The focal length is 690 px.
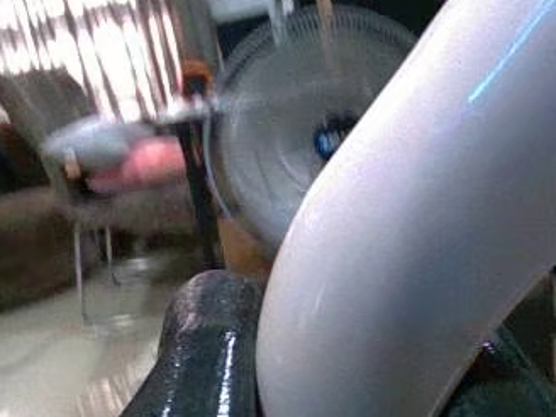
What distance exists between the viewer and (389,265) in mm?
60

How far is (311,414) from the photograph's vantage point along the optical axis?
0.064m

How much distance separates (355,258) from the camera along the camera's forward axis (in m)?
0.062

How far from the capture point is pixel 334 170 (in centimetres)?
7.0

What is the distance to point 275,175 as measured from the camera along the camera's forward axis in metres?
1.111

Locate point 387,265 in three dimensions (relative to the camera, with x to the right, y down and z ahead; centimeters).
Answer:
(1.0, 0.5, 6.1)

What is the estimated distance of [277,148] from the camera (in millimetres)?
1109

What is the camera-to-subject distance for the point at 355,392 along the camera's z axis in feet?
0.204

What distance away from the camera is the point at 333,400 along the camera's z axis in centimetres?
6.3

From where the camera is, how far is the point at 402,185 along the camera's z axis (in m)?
0.061
